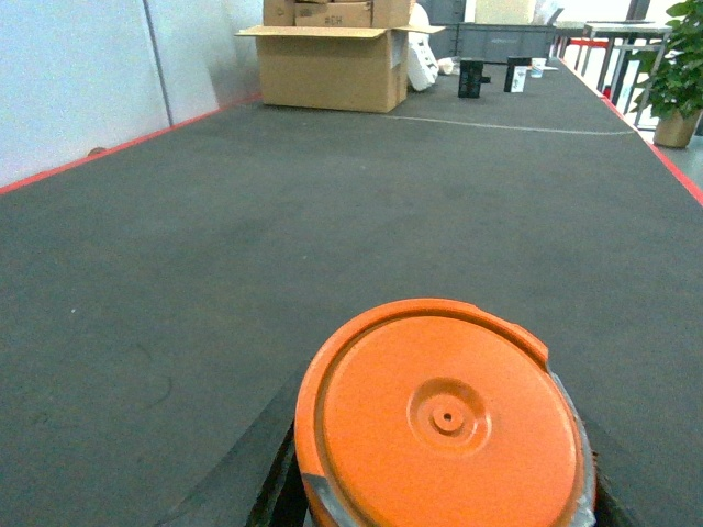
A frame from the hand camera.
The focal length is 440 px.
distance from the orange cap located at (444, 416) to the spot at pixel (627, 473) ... 1.1 inches.
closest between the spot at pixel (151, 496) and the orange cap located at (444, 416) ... The orange cap located at (444, 416).
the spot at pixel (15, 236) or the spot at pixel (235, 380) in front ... The spot at pixel (235, 380).
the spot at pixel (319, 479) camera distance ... 2.5 inches.
